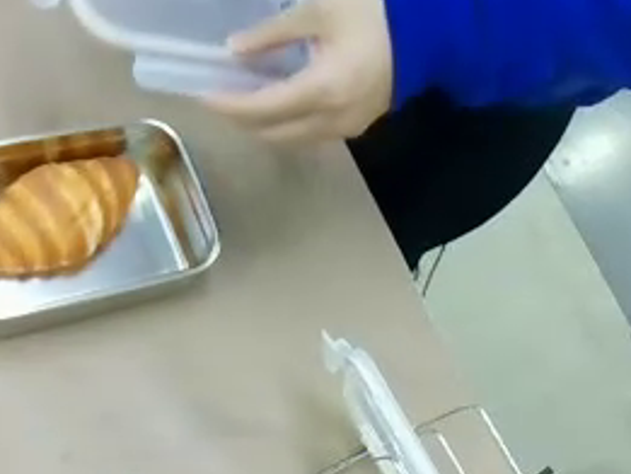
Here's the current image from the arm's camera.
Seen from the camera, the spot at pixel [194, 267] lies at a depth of 24.6 inches.
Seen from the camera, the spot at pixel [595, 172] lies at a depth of 86.1 inches.
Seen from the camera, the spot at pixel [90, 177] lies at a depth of 23.5 inches.
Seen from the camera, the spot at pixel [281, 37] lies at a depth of 20.1 inches.
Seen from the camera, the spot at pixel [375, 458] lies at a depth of 24.1 inches.
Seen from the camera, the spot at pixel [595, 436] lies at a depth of 69.6 inches.
